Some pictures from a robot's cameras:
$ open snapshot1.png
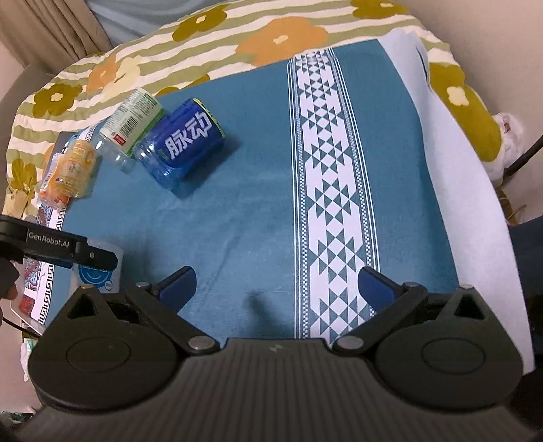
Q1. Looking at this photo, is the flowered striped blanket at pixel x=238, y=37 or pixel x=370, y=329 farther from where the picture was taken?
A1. The flowered striped blanket at pixel x=238, y=37

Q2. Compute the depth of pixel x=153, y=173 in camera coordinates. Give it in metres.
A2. Roughly 0.229 m

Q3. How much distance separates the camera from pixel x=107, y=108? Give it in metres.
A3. Roughly 0.772 m

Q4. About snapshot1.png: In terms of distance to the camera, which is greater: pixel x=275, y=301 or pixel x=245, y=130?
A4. Pixel x=245, y=130

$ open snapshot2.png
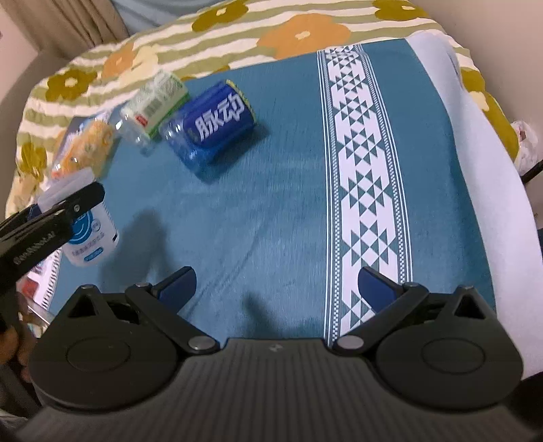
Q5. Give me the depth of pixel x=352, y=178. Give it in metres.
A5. Roughly 0.220 m

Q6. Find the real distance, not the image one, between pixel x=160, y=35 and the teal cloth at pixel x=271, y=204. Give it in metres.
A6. Roughly 1.143 m

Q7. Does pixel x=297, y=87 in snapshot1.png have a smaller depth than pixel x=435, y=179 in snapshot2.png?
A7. No

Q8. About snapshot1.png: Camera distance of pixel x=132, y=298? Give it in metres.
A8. Roughly 0.074 m

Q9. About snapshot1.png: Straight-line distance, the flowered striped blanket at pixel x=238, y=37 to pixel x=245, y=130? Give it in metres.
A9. Roughly 0.650 m

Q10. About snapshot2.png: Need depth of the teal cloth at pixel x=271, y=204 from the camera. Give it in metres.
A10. Roughly 0.231 m

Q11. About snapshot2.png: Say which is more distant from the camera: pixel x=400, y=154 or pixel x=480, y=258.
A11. Pixel x=400, y=154

